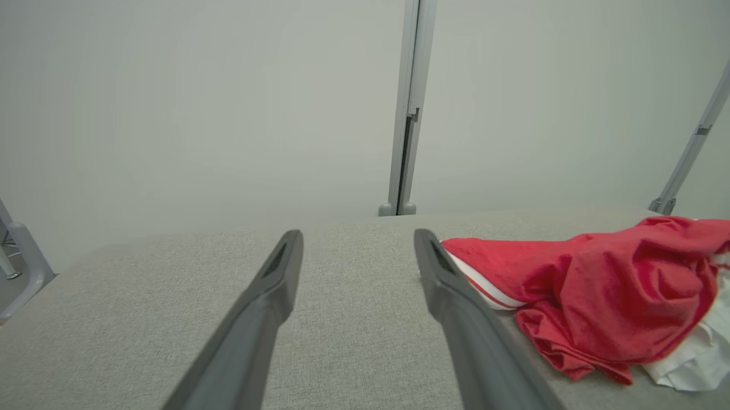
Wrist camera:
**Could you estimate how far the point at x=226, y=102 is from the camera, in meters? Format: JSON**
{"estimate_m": 0.625}

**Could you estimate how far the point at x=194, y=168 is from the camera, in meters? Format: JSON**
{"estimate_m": 0.681}

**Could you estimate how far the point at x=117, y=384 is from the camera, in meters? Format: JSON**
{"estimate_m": 0.212}

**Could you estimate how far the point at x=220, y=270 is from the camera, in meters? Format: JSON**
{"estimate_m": 0.337}

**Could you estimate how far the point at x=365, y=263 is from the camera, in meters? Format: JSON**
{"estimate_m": 0.353}

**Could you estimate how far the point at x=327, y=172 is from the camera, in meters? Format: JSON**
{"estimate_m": 0.748}

